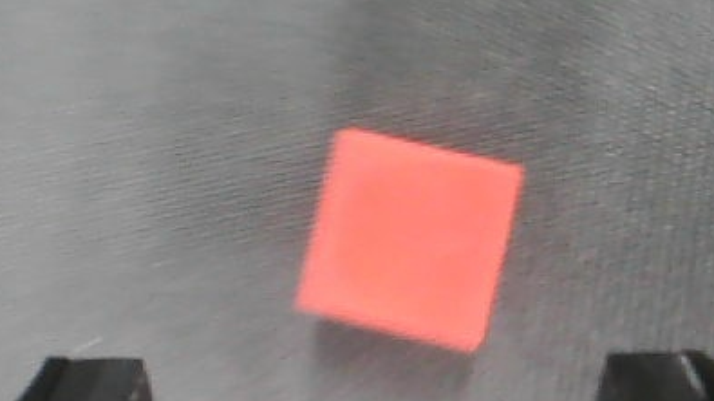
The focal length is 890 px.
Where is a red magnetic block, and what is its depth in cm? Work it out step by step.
Location: (413, 223)
Endpoints: (317, 217), (502, 261)
Apparent span = √((502 - 317)² + (261 - 217)²) = 190 px
Real span ≈ 3.5 cm
Depth = focal length × real span / apparent span = 890 × 3.5 / 190 = 16.4 cm
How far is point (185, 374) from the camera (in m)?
0.201
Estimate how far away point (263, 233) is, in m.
0.200
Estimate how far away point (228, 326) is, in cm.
20.0
